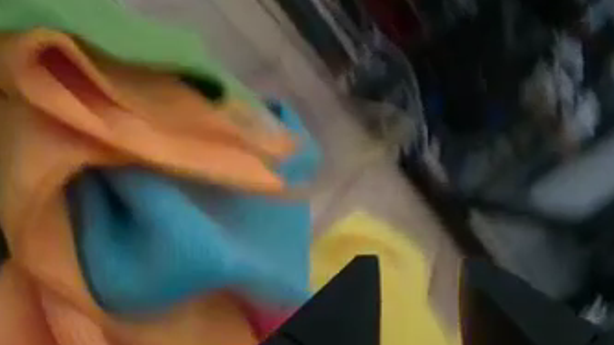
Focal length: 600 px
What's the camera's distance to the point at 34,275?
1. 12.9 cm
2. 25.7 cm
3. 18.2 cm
3

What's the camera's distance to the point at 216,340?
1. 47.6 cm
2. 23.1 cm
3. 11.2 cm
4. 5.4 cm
2

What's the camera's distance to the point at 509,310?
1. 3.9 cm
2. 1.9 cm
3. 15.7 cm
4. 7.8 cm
4

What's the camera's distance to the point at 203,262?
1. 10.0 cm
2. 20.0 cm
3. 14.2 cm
2

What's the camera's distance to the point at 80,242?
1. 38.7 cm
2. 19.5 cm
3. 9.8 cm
2

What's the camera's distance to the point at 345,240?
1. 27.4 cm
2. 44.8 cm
2

